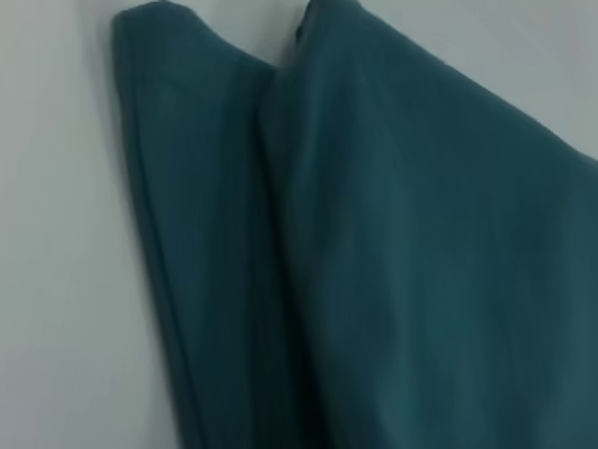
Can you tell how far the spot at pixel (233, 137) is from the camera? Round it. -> ~31 cm.
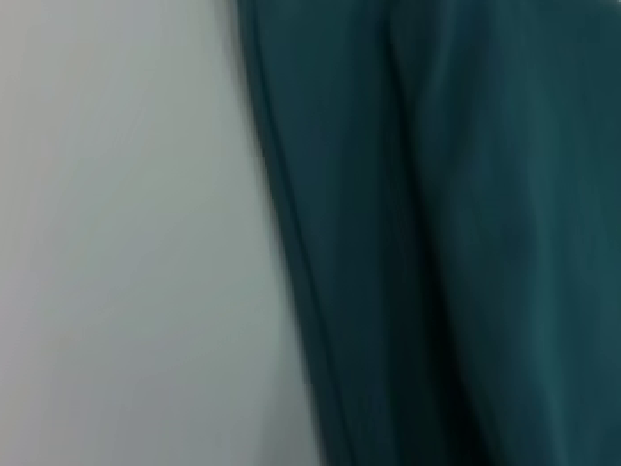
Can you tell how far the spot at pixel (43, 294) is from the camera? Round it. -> ~20 cm.
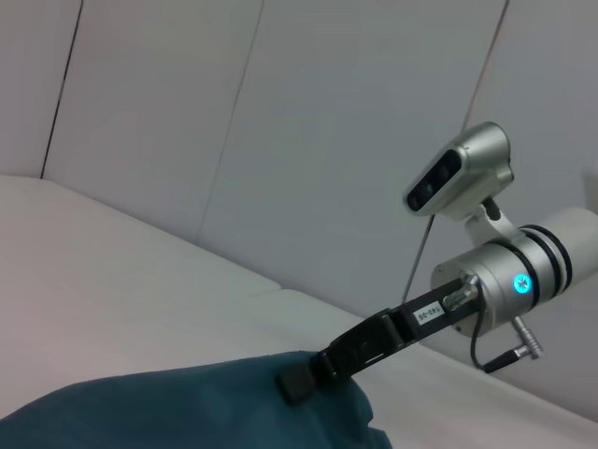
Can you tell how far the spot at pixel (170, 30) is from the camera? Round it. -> ~104 cm.
